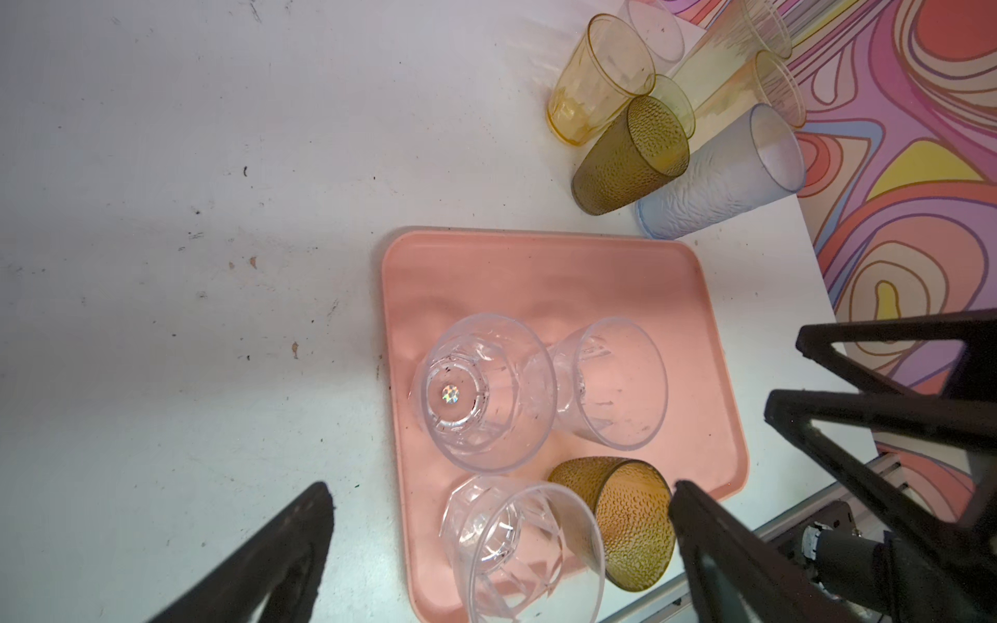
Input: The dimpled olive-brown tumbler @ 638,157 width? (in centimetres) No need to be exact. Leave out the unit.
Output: 7
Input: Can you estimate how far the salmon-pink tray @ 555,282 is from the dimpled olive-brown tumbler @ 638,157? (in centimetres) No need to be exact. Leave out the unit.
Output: 13
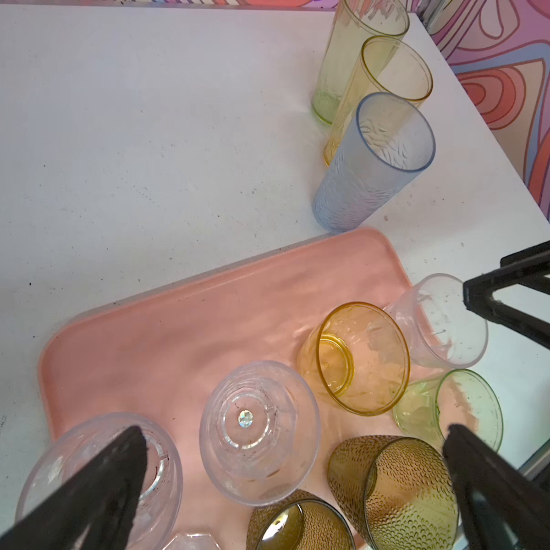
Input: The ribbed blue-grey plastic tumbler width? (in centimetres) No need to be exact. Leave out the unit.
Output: 7
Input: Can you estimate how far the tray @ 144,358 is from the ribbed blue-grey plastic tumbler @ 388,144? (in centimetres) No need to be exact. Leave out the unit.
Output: 32
